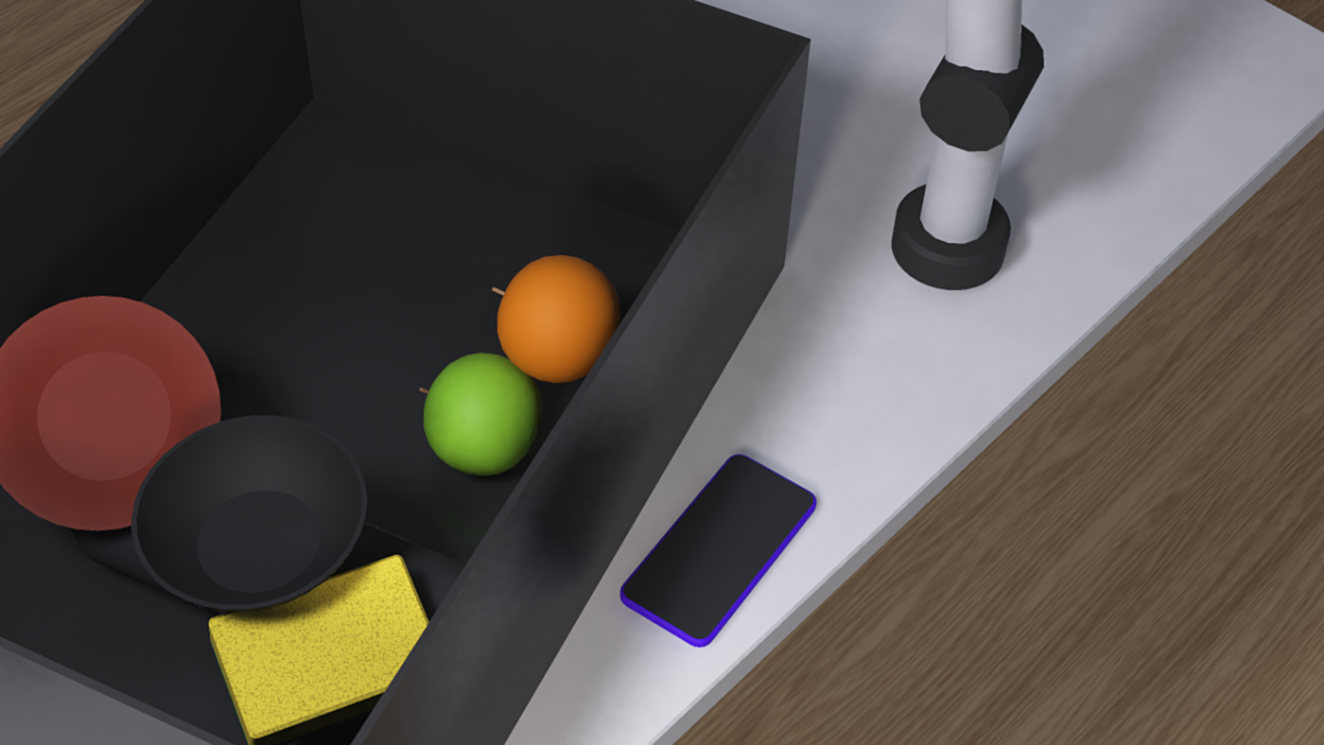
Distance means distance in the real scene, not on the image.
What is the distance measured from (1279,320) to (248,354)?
167.0 cm

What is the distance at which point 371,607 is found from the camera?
44.91 inches

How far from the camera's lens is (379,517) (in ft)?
4.332

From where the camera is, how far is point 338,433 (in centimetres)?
136.3

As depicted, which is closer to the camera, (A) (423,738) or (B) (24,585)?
(A) (423,738)

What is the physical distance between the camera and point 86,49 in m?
2.913

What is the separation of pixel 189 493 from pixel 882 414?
1.580ft

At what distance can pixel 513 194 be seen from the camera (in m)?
1.508

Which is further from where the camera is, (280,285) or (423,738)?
(280,285)

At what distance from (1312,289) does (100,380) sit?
1.903m

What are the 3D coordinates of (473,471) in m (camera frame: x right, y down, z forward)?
(-0.122, 0.064, 1.310)

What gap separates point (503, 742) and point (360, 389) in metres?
0.292

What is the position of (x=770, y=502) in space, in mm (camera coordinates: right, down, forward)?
(71, 86, 1331)

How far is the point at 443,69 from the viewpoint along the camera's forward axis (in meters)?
1.476

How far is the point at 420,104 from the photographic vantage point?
1.516 metres

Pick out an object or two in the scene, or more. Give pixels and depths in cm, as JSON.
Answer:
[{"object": "plate", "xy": [96, 407], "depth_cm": 122.7}, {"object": "bowl", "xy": [249, 512], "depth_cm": 117.5}]

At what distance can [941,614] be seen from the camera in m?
2.355

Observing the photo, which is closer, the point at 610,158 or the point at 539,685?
the point at 539,685
